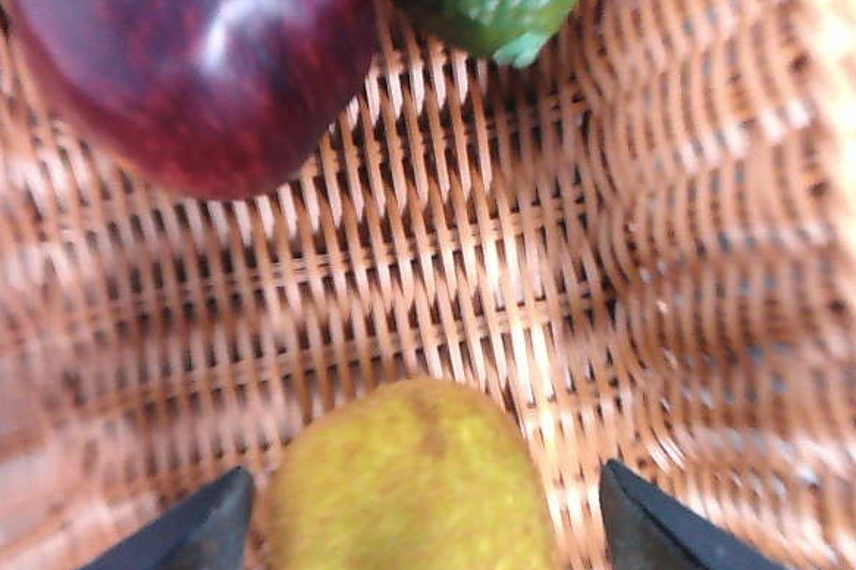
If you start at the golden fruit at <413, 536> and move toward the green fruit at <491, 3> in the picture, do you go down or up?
Up.
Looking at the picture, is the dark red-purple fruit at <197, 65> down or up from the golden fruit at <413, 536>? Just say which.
Up.
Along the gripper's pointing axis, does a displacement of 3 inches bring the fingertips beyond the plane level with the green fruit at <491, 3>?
Yes.
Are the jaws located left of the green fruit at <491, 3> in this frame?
Yes.
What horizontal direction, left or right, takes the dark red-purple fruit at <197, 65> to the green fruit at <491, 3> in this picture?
Right.
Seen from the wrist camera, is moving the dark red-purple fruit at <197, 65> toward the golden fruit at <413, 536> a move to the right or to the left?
Right.
